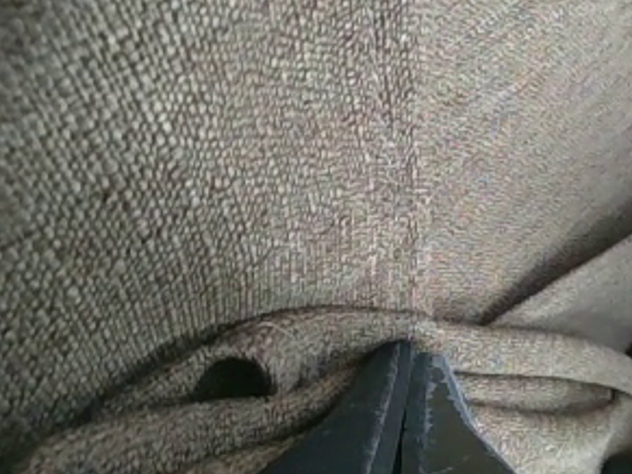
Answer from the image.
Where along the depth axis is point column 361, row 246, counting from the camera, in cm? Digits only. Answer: 13.1
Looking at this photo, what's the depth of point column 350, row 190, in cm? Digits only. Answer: 12.4
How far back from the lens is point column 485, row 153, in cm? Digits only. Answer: 14.9
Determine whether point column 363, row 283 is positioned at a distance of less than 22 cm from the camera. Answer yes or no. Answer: yes
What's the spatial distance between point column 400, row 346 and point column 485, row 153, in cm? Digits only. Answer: 3.8
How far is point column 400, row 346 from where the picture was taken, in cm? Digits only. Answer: 13.9
